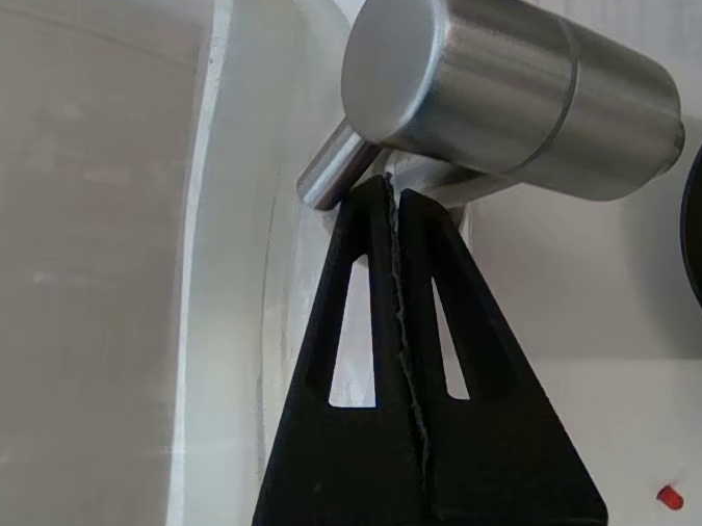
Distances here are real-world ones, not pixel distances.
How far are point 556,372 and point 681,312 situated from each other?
0.05 m

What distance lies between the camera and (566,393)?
0.522ft

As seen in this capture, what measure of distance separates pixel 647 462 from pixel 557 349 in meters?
0.05

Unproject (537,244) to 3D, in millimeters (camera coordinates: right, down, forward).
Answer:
(43, -4, 159)

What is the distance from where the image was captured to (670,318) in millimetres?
177

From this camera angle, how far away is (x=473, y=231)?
15.0 cm

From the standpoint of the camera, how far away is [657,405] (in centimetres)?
17.6

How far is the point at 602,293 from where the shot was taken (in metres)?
0.17

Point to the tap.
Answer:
[505, 113]

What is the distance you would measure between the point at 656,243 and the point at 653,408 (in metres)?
0.04

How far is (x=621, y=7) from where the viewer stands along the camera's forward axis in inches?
15.29

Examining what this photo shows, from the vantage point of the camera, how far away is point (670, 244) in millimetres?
183

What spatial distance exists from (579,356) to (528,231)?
3.1cm

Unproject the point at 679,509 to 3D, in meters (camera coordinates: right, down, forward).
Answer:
(0.094, 0.071, 0.200)

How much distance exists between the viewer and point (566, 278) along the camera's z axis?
16.2 cm
